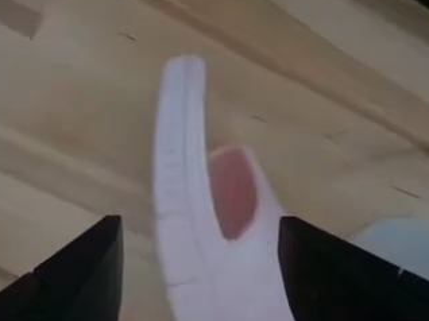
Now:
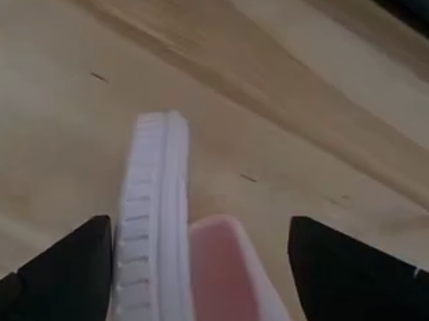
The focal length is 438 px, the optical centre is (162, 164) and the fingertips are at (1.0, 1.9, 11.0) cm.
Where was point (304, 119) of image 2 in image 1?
[302, 68]
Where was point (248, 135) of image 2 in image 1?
[255, 82]
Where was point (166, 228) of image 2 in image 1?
[190, 144]
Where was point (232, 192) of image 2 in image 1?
[244, 129]
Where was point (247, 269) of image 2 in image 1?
[254, 180]
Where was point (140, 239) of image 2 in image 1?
[171, 152]
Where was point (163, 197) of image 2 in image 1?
[187, 123]
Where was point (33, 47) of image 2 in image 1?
[76, 16]
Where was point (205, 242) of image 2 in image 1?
[222, 164]
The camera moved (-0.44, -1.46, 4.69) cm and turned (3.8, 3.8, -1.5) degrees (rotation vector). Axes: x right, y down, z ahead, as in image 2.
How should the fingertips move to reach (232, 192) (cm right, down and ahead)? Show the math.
Match in image 1: (244, 129)
Lens distortion: small
With the camera's turn undone = (244, 129) rotated by (-3.8, -3.8, 1.5) degrees = (215, 160)
Parallax in y = 160 - 192 = -32 px
Pixels from centre = 160 - 164 = -4 px
Depth = (focal length * move down - pixels from centre * move ahead) / parallax = (438 * (-1.46) - (-4) * 4.69) / (-32) = (-639.48 - (-18.76)) / (-32) = -620.72 / (-32) = 19.4 cm
Right of the camera = (x - centre x) * depth / focal length = (232 - 162) * 19.4 / 438 = 3.1 cm
Down from the camera = (y - centre y) * depth / focal length = (192 - 164) * 19.4 / 438 = 1.2 cm
Offset = (right, down, depth) - fingertips = (3.1, 1.2, 19.4) - (1.0, 1.9, 11.0) = (2.1, -0.7, 8.4) cm
Between the fingers? no
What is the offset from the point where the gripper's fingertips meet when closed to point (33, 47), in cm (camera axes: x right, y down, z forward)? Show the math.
Match in image 1: (76, 16)
Lens distortion: small
With the camera's turn undone = (76, 16) rotated by (-3.8, -3.8, 1.5) degrees = (51, 43)
Parallax in x = 51 - 33 = 18 px
Pixels from centre = 51 - 162 = -111 px
Depth = (focal length * move right - pixels from centre * move ahead) / parallax = (438 * (-0.44) - (-111) * 4.69) / 18 = (-192.72 - (-520.59)) / 18 = 327.87 / 18 = 18.2 cm
Right of the camera = (x - centre x) * depth / focal length = (33 - 162) * 18.2 / 438 = -5.4 cm
Down from the camera = (y - centre y) * depth / focal length = (47 - 164) * 18.2 / 438 = -4.9 cm
Offset = (right, down, depth) - fingertips = (-5.4, -4.9, 18.2) - (1.0, 1.9, 11.0) = (-6.4, -6.8, 7.2) cm
Between the fingers? no
